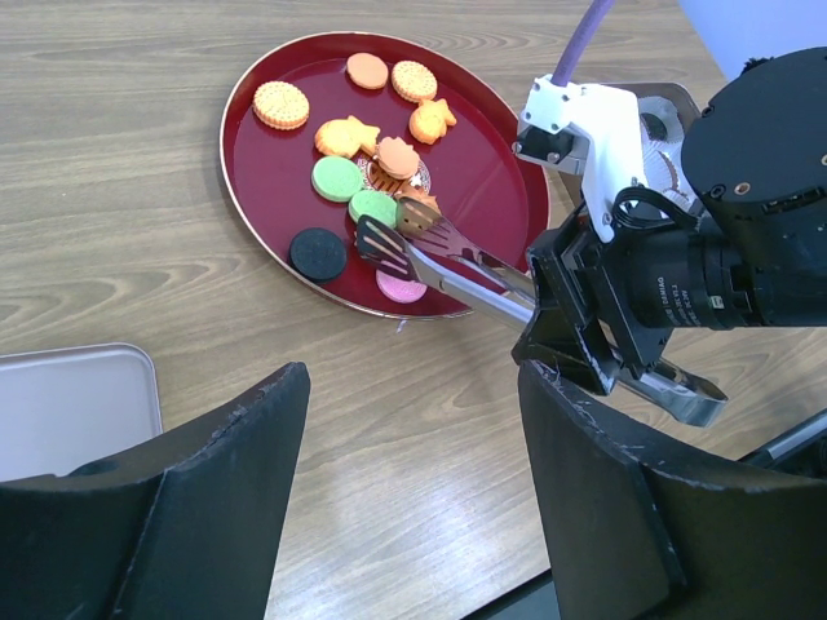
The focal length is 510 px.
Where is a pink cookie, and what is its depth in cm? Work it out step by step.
Location: (403, 291)
Endpoints: (377, 283), (422, 296)
Size in the image = sqrt((422 - 377)^2 + (296 - 283)^2) = 47 px
Physical size: about 3.8 cm
Distance from the camera = focal length * physical size / size in the image = 510 * 3.8 / 47 = 41.2 cm
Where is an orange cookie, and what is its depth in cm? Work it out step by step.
Location: (279, 103)
Endpoints: (253, 105), (309, 105)
Size in the image = 309 - 253 = 56 px
Physical size: about 4.7 cm
Distance from the camera = focal length * physical size / size in the image = 510 * 4.7 / 56 = 42.8 cm
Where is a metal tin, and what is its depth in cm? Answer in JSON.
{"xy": [79, 406], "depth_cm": 31.1}
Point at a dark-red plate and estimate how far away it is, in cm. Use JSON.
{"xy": [489, 193], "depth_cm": 49.1}
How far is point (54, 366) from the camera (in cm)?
31.5
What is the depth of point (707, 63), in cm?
73.2
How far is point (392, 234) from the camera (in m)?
0.376
